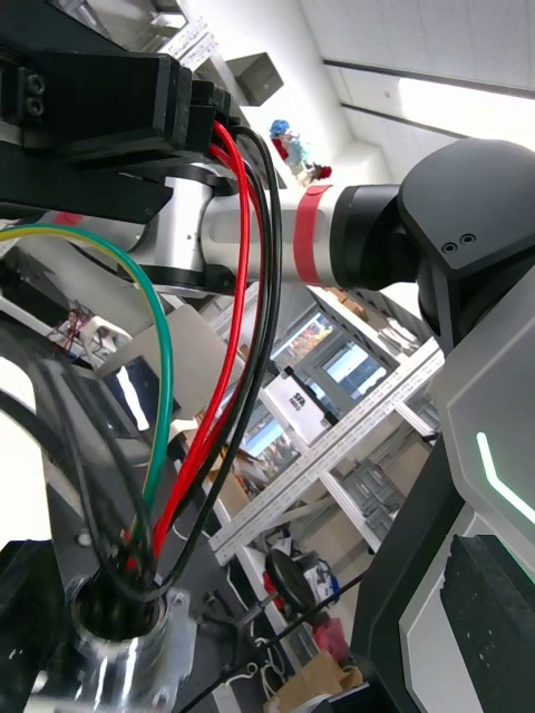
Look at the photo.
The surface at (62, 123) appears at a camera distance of 13.5cm.
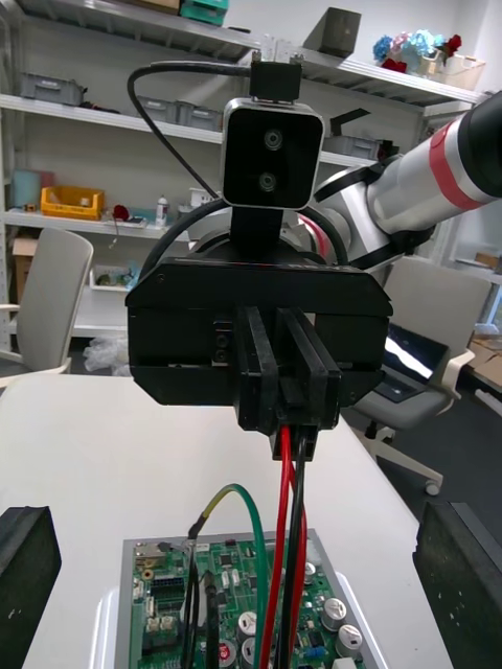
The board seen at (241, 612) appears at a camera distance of 33.2cm.
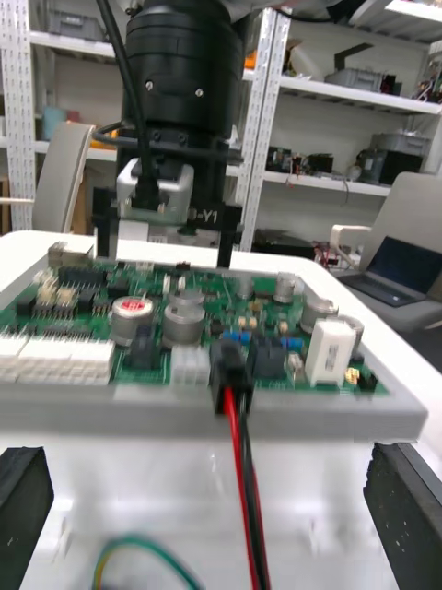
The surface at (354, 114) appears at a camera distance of 275.0cm.
